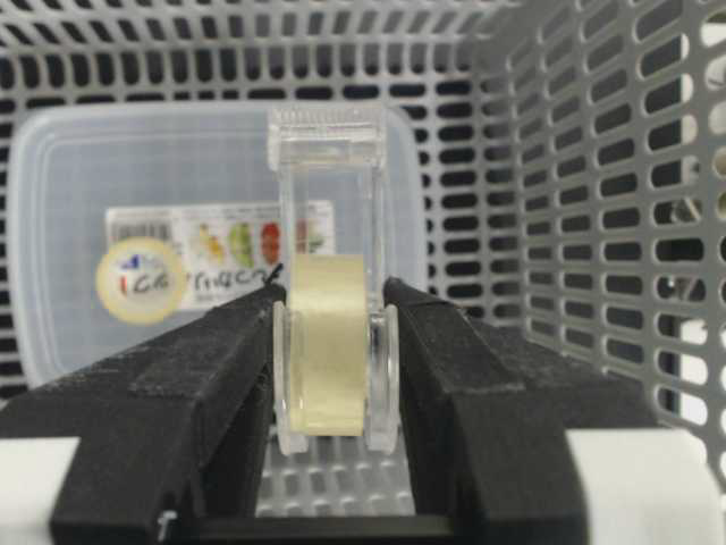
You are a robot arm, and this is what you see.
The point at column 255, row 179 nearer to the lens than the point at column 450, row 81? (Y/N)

Y

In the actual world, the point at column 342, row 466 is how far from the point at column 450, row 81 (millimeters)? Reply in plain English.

That's roughly 252 millimetres.

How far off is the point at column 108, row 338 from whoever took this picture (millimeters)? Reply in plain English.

Maybe 367 millimetres.

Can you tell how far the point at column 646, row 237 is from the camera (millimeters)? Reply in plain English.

The camera is 335 millimetres from the point at column 646, row 237.

